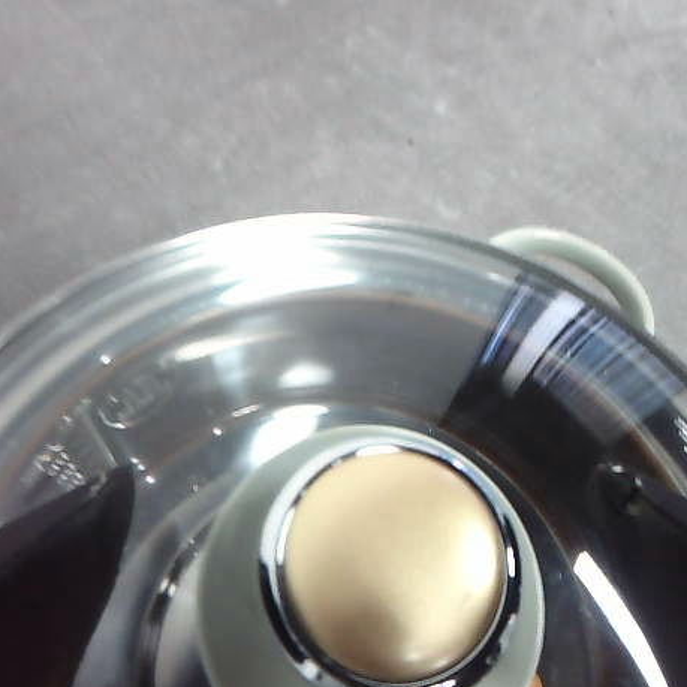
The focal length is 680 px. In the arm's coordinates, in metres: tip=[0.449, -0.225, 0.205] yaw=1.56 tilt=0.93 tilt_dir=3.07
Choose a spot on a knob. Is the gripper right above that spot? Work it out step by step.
Knob: at (392, 563)
Where the gripper would land: (365, 483)
Error right in the image ~ 0.004 m
Error up in the image ~ -0.017 m
Image right, in the arm's axes = (cos(yaw), sin(yaw)) = (cos(1.56), sin(1.56)) = (0.011, 1.000)
Image up, in the arm's axes = (-sin(yaw), cos(yaw)) = (-1.000, 0.011)
Move = error right * image right + error up * image up = 0.004 * (0.011, 1.000) + (-0.017) * (-1.000, 0.011) = (0.017, 0.004) m
Goal = tip + move = (0.449, -0.225) + (0.017, 0.004) = (0.466, -0.221) m
Distance to move = sqrt(0.017**2 + 0.004**2) = 0.017 m
Lined up (within 0.02 m)? 0.017 < 0.02, so yes
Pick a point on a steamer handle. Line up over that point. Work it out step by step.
Steamer handle: at (579, 264)
Where the gripper would land: (365, 483)
Error right in the image ~ 0.085 m
Error up in the image ~ 0.113 m
Image right, in the arm's axes = (cos(yaw), sin(yaw)) = (cos(1.56), sin(1.56)) = (0.011, 1.000)
Image up, in the arm's axes = (-sin(yaw), cos(yaw)) = (-1.000, 0.011)
Move = error right * image right + error up * image up = 0.085 * (0.011, 1.000) + 0.113 * (-1.000, 0.011) = (-0.112, 0.086) m
Goal = tip + move = (0.449, -0.225) + (-0.112, 0.086) = (0.337, -0.139) m
Distance to move = sqrt((-0.112)**2 + 0.086**2) = 0.141 m
Lined up already (within 0.02 m)? 0.141 >= 0.02, so no
